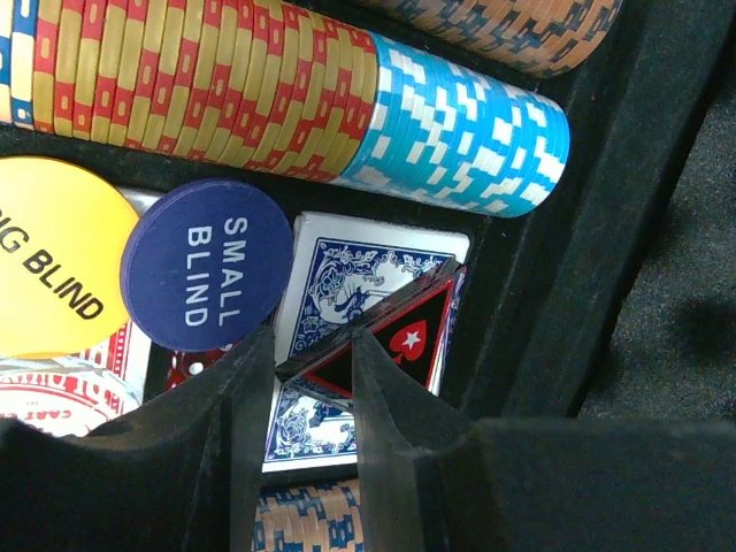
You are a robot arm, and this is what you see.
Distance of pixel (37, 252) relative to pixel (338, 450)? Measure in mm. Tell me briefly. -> Around 119 millimetres, point to point.
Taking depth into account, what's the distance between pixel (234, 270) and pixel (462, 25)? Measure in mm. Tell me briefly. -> Straight line: 87 millimetres.
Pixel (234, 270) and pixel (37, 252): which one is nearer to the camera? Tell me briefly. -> pixel (37, 252)
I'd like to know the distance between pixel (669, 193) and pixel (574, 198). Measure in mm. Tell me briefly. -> Somewhere around 32 millimetres.
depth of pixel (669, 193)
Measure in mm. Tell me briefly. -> Maybe 164 millimetres.
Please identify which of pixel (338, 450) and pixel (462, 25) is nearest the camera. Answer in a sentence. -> Pixel (462, 25) sits closer.
